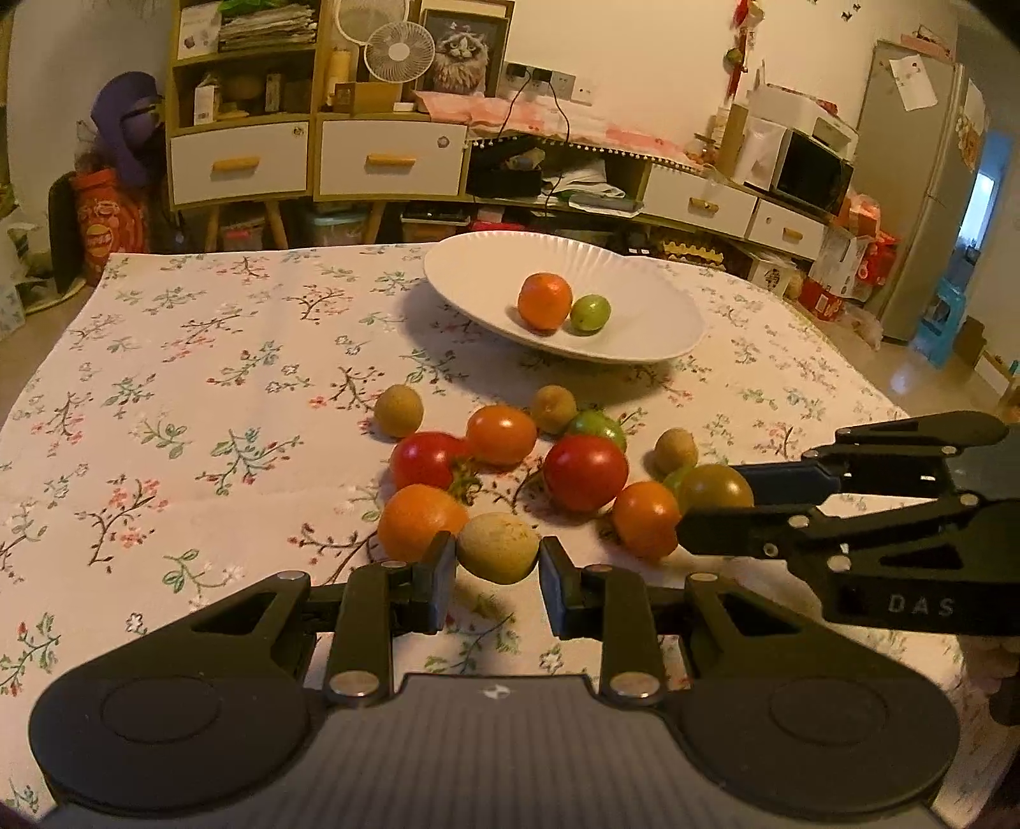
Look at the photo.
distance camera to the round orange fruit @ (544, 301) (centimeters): 31.9
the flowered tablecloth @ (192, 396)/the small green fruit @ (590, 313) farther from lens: small green fruit
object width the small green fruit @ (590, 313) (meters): 0.030
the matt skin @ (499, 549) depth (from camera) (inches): 5.7
